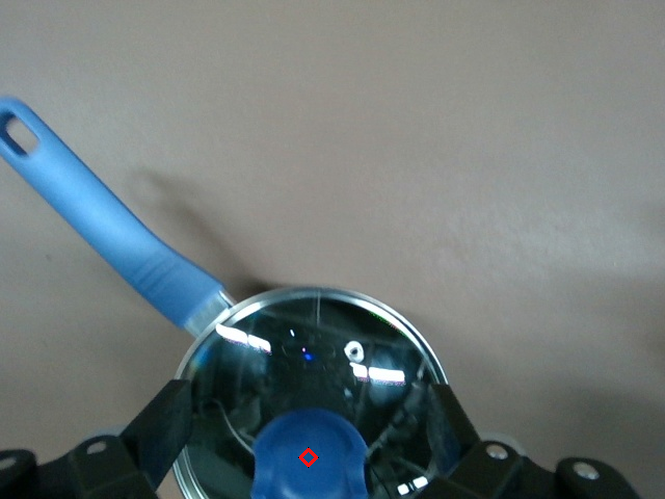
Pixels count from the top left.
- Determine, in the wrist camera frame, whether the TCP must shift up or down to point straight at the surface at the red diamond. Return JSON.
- {"estimate": "down"}
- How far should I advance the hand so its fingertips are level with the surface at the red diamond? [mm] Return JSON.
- {"estimate_mm": 22}
